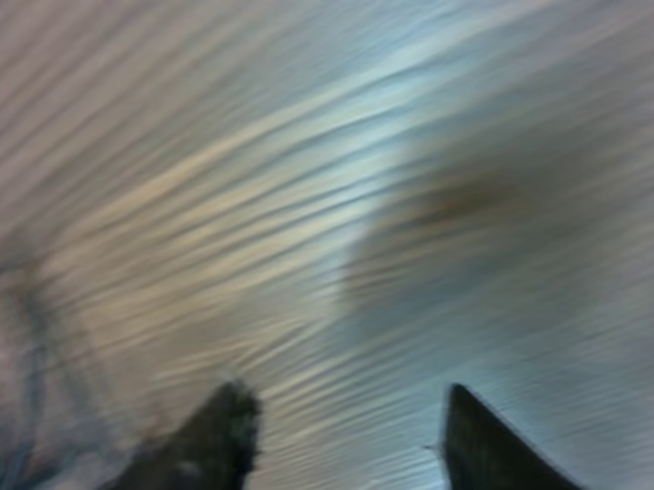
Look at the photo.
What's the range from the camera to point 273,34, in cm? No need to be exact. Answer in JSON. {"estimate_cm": 14}
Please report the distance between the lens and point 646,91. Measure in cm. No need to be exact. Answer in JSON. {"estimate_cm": 12}
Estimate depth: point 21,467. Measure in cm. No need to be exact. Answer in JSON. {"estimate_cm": 22}
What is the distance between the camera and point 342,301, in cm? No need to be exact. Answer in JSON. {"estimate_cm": 16}
